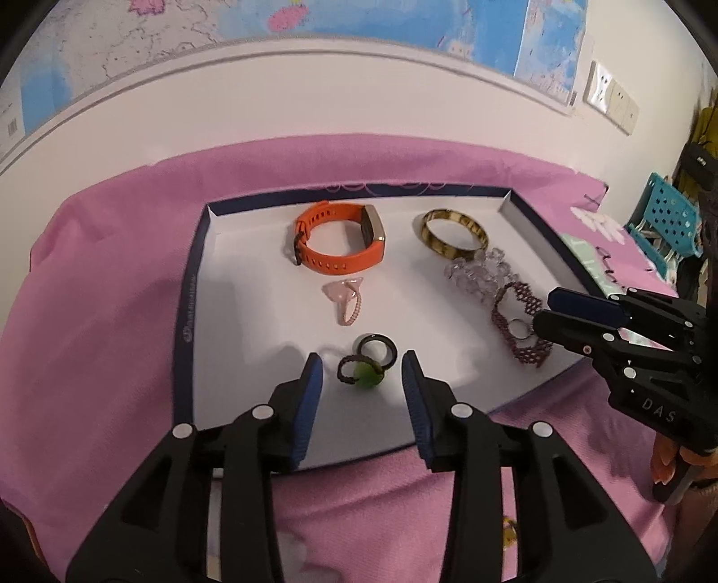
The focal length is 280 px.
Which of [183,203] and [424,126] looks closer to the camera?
[183,203]

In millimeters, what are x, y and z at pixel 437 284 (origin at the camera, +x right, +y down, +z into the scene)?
(53, -3, 189)

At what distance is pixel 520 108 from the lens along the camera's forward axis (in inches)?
10.79

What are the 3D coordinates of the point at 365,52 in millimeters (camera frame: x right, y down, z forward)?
(4, -236, 200)

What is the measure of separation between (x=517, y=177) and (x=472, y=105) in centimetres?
12.9

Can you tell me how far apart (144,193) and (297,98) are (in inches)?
7.48

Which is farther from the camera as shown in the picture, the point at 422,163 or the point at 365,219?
the point at 422,163

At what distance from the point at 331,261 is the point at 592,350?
16.3 centimetres

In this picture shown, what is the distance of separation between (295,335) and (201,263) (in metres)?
0.081

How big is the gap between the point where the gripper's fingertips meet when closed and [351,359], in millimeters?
10

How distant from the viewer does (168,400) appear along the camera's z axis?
0.378 feet

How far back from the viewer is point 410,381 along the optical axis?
0.102 metres

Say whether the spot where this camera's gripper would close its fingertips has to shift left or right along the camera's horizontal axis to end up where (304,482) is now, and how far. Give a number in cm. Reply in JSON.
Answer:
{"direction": "left", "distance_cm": 2.6}

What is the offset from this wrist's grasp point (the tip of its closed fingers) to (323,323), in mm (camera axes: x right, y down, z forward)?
(-22, -15, 29)

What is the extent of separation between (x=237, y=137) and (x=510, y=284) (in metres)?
0.285

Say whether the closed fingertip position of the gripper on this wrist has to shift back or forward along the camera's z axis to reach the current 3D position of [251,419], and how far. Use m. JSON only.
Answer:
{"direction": "back", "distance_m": 0.059}

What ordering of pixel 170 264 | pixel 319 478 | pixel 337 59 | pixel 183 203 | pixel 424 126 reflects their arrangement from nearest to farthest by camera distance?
pixel 319 478 → pixel 170 264 → pixel 337 59 → pixel 183 203 → pixel 424 126

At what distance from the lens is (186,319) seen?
12.3 centimetres

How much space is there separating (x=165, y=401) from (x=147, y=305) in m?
0.075

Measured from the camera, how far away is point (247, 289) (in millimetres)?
168

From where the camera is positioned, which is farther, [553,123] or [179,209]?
[553,123]

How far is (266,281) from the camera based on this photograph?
174 mm

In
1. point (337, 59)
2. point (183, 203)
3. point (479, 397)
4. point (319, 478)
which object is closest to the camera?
point (319, 478)

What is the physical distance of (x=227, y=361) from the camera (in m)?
0.135

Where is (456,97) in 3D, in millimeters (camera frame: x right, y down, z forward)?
(113, -228, 256)

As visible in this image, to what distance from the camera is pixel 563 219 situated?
284 mm

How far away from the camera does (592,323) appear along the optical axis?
10.8cm
